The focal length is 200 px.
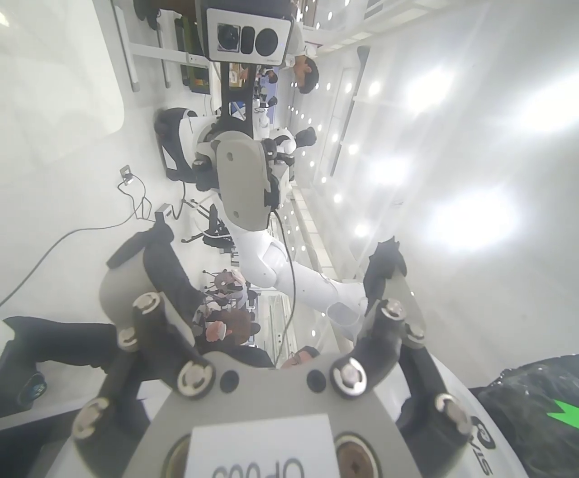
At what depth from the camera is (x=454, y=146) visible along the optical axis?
3385 millimetres

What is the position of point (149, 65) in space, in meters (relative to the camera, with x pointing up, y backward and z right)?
(1.483, -1.744, -1.119)

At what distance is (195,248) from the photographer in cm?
320.5

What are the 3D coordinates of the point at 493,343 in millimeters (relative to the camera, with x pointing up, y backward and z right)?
(-1556, -2959, 3157)

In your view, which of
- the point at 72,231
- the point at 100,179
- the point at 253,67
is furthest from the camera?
the point at 100,179

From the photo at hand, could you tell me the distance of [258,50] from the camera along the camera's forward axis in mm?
157

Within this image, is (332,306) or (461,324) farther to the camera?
(461,324)

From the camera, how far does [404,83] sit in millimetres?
4203

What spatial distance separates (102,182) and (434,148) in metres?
4.787

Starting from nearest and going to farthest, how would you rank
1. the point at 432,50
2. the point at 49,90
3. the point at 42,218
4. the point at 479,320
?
the point at 49,90
the point at 42,218
the point at 479,320
the point at 432,50

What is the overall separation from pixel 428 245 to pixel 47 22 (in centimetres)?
470.9

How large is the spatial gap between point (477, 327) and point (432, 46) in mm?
4943

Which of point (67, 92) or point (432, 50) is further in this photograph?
point (432, 50)

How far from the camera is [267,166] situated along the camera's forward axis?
0.117 metres

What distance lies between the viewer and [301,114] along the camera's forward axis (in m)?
7.118

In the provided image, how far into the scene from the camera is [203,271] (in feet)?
12.387

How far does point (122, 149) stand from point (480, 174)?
4.522m

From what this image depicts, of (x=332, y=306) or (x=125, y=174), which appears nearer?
(x=332, y=306)

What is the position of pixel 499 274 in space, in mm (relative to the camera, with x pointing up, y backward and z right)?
(-537, -2902, 3180)

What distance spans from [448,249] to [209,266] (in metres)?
4.409

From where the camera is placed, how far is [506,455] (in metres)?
0.258

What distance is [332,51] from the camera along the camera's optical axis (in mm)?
6347

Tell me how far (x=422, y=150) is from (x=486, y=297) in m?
2.714
